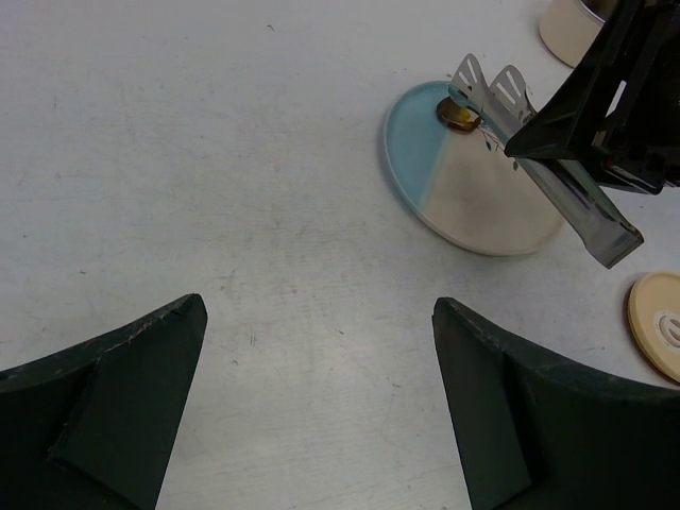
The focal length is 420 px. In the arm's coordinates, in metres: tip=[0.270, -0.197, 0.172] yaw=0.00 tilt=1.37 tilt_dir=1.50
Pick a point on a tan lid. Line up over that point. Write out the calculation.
Tan lid: at (655, 294)
Going straight down, the gripper lands at: (257, 385)
Gap right in the picture: about 0.380 m
Gap up in the picture: about 0.102 m
Picture right, in the arm's axes = (cos(yaw), sin(yaw)) = (cos(0.00), sin(0.00)) = (1.000, 0.000)
Picture up, in the arm's axes = (-sin(yaw), cos(yaw)) = (0.000, 1.000)
Move = gap right * picture right + gap up * picture up = 0.380 * (1.000, 0.000) + 0.102 * (0.000, 1.000) = (0.380, 0.102) m
New position = tip + move = (0.270, -0.197) + (0.380, 0.102) = (0.650, -0.095) m
Length of the move = sqrt(0.380^2 + 0.102^2) = 0.393 m
Already lined up (within 0.02 m)? 0.393 >= 0.02, so no
